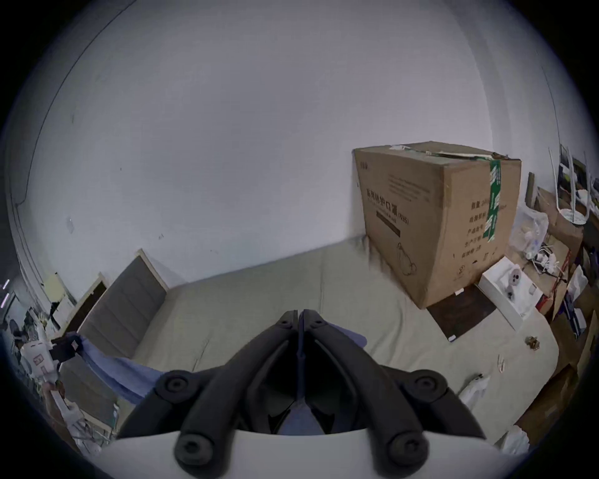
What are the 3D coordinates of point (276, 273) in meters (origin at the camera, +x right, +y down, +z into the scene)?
(-0.126, 0.184, 0.940)

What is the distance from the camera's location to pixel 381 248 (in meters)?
0.83

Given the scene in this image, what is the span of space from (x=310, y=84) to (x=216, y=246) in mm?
1019

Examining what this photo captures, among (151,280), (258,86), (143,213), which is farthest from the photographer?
(151,280)

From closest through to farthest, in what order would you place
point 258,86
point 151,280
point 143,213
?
point 258,86 → point 143,213 → point 151,280

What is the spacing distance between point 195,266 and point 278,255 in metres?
0.58

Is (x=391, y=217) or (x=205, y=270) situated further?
(x=205, y=270)

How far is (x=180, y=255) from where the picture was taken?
1.00m

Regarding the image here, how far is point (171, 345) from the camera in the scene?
627 mm

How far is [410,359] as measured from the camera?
1.249 ft

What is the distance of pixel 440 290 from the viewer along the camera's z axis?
0.47 m

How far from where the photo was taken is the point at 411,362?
1.215 ft

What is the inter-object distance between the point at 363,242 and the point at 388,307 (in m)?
0.45

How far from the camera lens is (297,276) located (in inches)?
34.37

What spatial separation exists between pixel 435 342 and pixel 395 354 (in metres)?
0.14

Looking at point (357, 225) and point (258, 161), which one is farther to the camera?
point (357, 225)

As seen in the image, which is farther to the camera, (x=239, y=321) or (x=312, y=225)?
(x=312, y=225)

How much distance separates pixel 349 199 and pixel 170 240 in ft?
3.69

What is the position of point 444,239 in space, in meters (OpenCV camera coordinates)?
(0.385, -0.001, 0.369)

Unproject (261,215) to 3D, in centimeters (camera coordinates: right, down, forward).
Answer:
(-20.1, -13.1, 92.7)

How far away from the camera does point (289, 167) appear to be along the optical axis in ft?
2.69

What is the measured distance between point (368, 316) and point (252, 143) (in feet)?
2.94

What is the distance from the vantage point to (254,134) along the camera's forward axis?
72.7 centimetres
